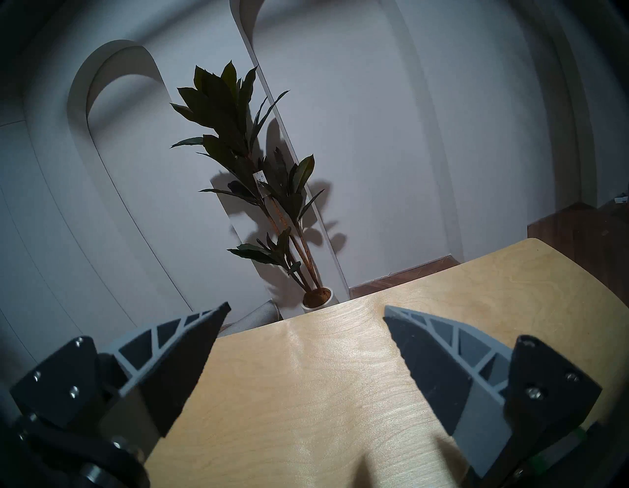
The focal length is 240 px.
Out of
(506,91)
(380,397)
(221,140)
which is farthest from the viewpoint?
(506,91)

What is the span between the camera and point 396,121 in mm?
1350

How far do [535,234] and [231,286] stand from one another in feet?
7.403

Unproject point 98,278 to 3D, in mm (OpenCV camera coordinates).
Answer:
(-1593, 277, 1597)

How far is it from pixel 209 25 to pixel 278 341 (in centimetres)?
149.0

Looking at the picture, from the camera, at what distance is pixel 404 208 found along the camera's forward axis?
1.556 meters

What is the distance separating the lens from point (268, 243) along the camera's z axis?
4.252 feet

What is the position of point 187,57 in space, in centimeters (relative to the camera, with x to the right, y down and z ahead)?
(-63.6, -96.7, 108.6)

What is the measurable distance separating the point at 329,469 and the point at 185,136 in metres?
1.691

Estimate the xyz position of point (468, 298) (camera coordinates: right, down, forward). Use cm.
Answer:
(26.4, 9.3, 36.7)

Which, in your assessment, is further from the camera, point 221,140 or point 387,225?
point 387,225

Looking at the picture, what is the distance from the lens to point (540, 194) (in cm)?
146.1

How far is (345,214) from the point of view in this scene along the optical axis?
5.230ft

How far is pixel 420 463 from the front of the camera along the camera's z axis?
20.1 centimetres

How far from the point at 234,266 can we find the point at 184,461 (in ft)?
4.983

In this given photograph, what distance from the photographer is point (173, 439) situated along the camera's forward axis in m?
0.326

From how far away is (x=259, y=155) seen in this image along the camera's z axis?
4.188 feet

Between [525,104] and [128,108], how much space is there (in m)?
2.620

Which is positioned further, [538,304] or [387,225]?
[387,225]

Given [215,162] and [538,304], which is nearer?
[538,304]

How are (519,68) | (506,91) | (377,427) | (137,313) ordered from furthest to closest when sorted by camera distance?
(137,313) → (519,68) → (506,91) → (377,427)

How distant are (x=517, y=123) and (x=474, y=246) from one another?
88.1cm

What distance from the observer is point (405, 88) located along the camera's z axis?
1275 mm
